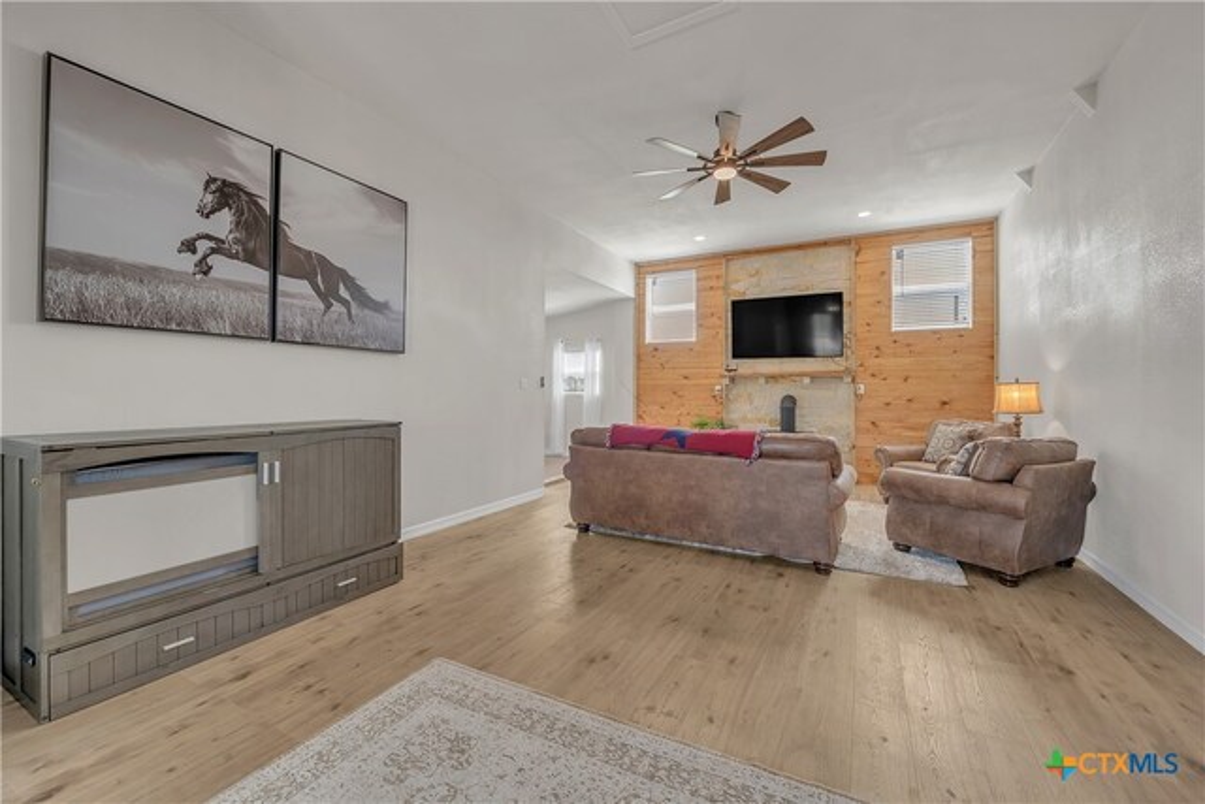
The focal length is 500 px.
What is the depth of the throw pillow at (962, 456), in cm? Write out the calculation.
Endpoints: (971, 440), (957, 476)
True span ≈ 24.6 cm
Span in pixels = √((971 − 957)² + (476 − 440)²) = 39 px
Distance = focal length × true span ÷ span in pixels = 500 × 24.6 ÷ 39 = 315.4 cm
